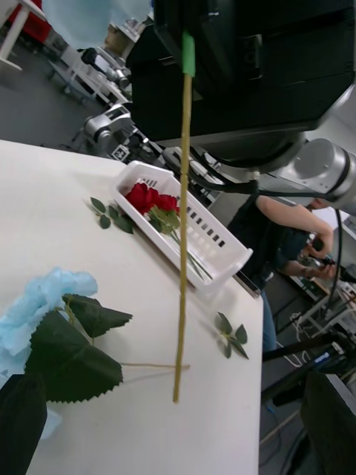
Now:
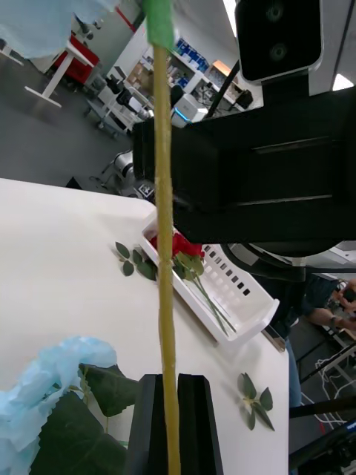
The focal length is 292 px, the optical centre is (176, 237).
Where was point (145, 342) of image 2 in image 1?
[126, 286]
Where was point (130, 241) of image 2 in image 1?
[106, 197]
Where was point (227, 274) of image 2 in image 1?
[202, 227]
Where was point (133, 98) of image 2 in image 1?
[99, 56]
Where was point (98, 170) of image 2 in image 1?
[68, 138]
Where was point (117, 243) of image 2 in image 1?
[92, 198]
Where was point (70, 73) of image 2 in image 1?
[27, 30]
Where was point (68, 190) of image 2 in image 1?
[39, 148]
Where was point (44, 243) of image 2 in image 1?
[18, 196]
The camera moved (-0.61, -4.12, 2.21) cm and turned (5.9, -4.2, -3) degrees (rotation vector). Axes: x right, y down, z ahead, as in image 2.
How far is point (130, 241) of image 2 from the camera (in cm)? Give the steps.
In image 1: (106, 197)
Lens distortion: small
Without the rotation = (106, 197) rotated by (-5.9, 4.2, 3) degrees = (130, 225)
Parallax in y = 225 - 241 = -16 px
Pixels from centre = 225 - 237 = -12 px
Depth = (focal length · move down - pixels from centre · move ahead) / parallax = (292 · (-4.12) - (-12) · 2.21) / (-16) = (-1203.04 - (-26.52)) / (-16) = -1176.52 / (-16) = 73.5 cm
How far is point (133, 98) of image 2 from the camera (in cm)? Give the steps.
In image 1: (99, 56)
Lens distortion: small
Without the rotation = (99, 56) rotated by (-5.9, 4.2, 3) degrees = (133, 95)
Parallax in y = 95 - 98 = -3 px, too small to triangulate
Depth by eye ≈ 208.4 cm
